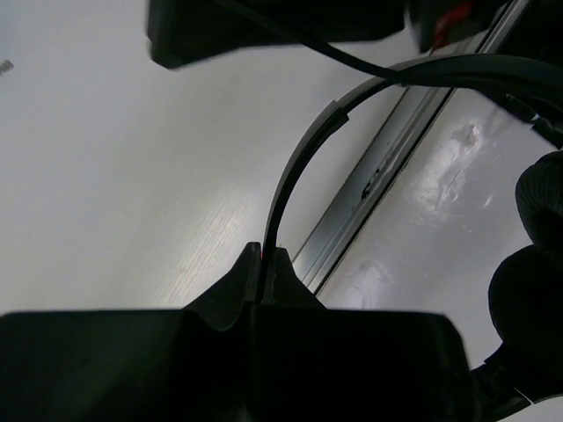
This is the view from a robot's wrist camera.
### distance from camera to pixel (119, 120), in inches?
Approximately 14.7 inches

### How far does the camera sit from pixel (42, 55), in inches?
Approximately 14.7 inches

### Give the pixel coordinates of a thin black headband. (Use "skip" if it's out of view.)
(295, 168)

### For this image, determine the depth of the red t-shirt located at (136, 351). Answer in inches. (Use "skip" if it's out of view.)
skip

